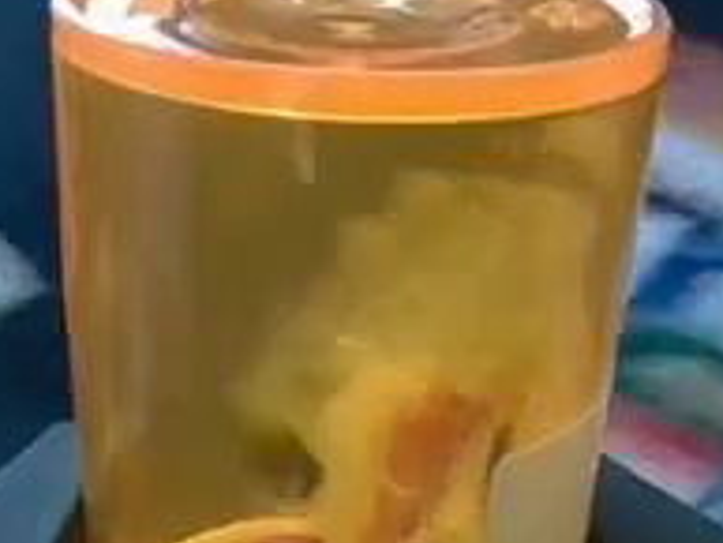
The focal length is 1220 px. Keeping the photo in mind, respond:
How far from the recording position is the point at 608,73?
7.1cm

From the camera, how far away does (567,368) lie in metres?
0.077

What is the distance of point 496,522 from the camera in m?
0.078

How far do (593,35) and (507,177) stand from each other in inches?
0.44

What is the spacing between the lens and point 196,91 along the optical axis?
68 millimetres

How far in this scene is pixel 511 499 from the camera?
0.255ft

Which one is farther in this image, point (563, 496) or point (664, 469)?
point (664, 469)

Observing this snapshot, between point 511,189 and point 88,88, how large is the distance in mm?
26

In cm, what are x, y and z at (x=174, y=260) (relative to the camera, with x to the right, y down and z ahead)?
(-1.1, -0.1, 7.2)

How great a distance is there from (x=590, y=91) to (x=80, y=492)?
46 mm

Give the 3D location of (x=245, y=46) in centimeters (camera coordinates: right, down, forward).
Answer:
(-0.7, -1.3, 7.0)

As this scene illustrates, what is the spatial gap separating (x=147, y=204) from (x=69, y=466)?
3.0cm

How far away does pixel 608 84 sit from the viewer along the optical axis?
7.1 centimetres

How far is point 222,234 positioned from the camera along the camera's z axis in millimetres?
70

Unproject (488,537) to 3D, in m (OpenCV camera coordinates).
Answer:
(0.008, 0.017, 0.078)

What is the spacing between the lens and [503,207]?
7.0 cm

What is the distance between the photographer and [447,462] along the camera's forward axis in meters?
0.075
